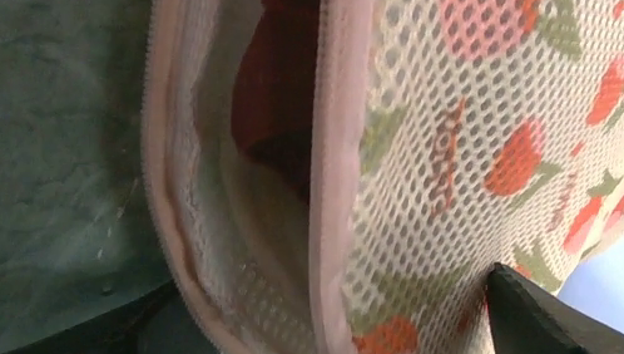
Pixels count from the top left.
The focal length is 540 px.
(1) Measure point (561, 257) to point (436, 323), straight line. Answer in cm.
Solution: 8.2
(2) How far from the camera would you say point (26, 340) is in cm?
Solution: 12.3
(3) Work out which of point (561, 257) and point (75, 260) is closer to the camera.
Solution: point (75, 260)
(4) Am I right that point (222, 314) is closer to the camera than point (144, 196), or not?
Solution: Yes.
